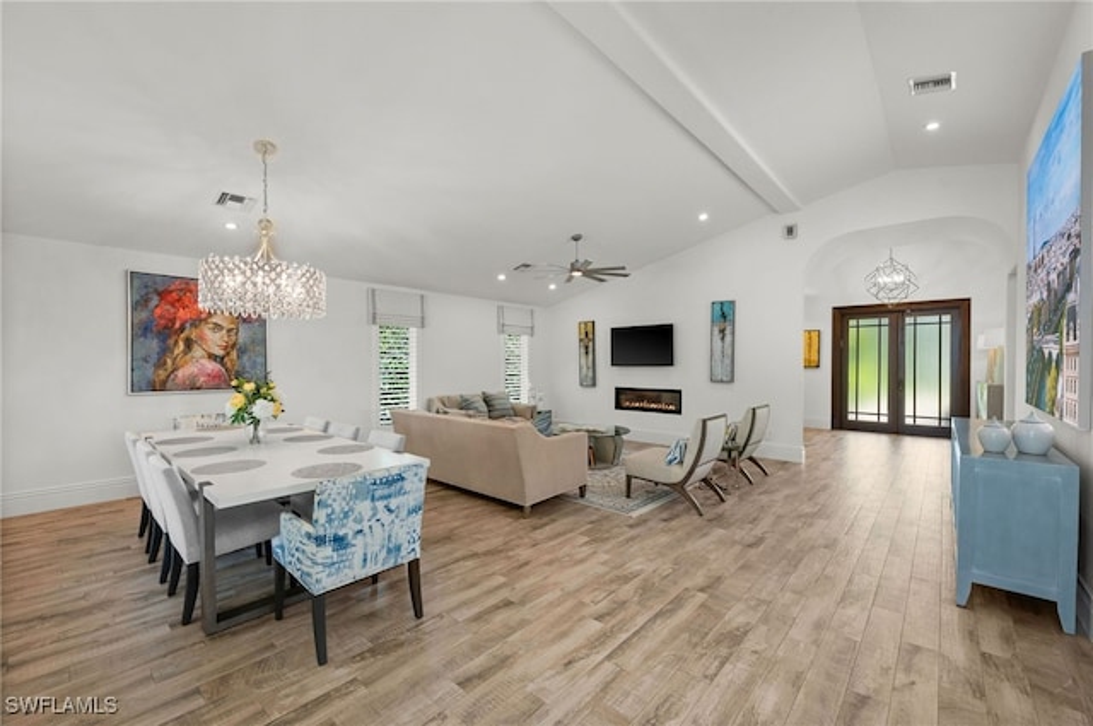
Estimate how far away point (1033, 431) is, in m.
2.688
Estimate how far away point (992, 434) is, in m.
2.807
